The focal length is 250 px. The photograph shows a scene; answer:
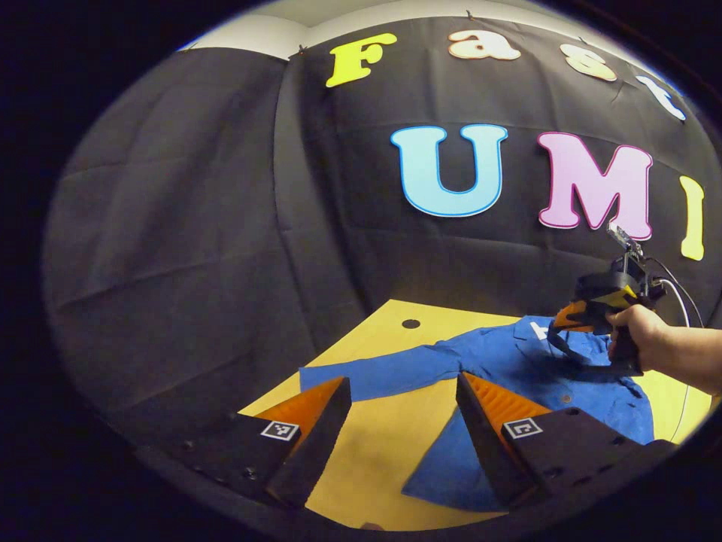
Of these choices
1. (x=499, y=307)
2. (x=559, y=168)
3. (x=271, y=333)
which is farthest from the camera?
(x=271, y=333)

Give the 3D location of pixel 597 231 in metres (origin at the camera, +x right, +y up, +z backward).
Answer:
(0.621, 0.130, -0.399)

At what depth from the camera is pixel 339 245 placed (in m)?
0.873

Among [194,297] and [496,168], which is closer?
[496,168]

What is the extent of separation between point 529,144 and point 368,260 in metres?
0.662

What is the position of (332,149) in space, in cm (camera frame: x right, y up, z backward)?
(-11.7, 48.2, -74.6)

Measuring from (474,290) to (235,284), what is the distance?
0.781m

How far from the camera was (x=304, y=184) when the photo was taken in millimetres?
800

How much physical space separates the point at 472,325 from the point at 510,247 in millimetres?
277

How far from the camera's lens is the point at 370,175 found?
0.714m

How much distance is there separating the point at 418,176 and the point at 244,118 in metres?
0.712

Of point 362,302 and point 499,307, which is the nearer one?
point 499,307

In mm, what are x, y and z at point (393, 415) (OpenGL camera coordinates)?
(43, -265, -323)

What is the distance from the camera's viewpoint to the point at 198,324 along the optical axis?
65.7 cm

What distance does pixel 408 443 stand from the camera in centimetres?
26.2

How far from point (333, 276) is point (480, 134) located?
0.739 meters

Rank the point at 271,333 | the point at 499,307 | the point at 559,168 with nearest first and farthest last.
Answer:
the point at 559,168 < the point at 499,307 < the point at 271,333

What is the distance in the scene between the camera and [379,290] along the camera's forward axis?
858 mm

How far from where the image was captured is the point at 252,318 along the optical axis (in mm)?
787

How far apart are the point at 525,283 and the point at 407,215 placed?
1.398 ft

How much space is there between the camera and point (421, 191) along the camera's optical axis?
64.7 cm

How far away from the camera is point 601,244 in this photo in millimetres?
400
